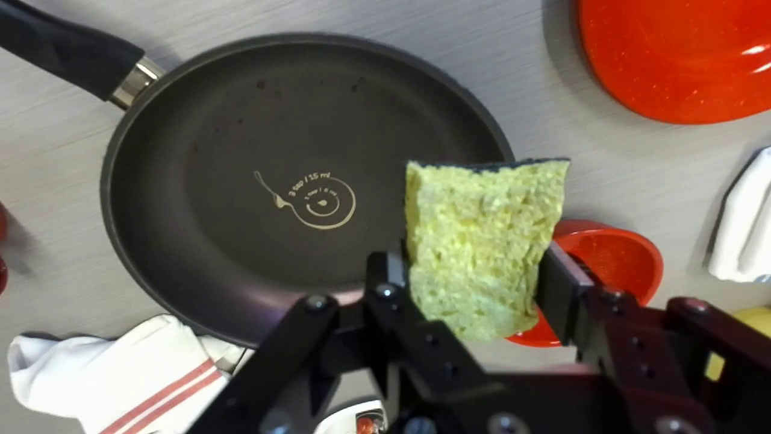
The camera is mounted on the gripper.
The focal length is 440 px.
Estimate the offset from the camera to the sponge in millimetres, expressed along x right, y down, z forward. (32, -2, 141)
